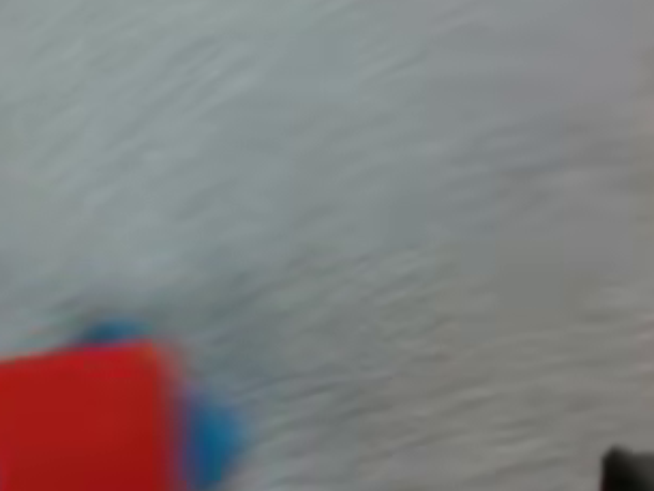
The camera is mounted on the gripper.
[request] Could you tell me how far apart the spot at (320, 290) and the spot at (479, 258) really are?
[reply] 3.7 centimeters.
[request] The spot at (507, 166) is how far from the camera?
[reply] 29.6 centimeters.
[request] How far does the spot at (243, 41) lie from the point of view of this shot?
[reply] 31.6 centimeters.
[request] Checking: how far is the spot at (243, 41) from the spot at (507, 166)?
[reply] 7.1 centimeters.
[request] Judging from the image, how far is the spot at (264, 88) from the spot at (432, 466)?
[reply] 9.7 centimeters.
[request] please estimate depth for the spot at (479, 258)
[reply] 29.4 centimeters.
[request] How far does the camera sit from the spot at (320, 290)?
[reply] 30.2 centimeters.
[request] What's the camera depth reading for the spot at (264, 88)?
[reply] 31.3 centimeters.
